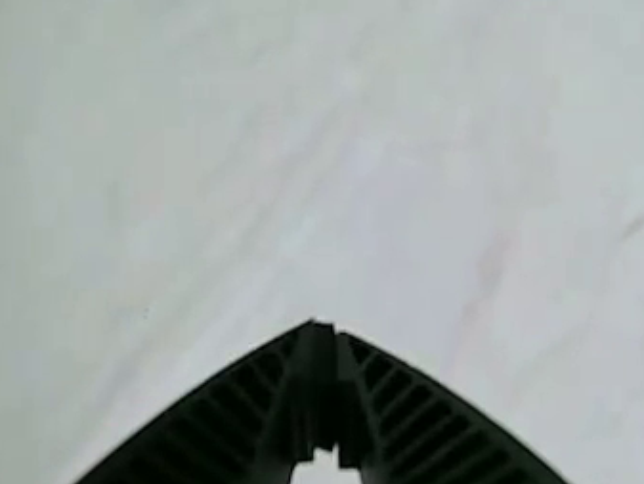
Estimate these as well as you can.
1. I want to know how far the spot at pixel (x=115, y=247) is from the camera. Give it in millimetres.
222
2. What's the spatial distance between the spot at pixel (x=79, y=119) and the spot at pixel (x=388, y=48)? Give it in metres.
0.078
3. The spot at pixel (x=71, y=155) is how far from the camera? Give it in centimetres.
21.8
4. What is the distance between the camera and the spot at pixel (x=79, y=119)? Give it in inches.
8.5
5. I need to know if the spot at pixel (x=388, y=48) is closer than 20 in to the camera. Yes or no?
Yes.
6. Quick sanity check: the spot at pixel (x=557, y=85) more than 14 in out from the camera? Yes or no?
No.
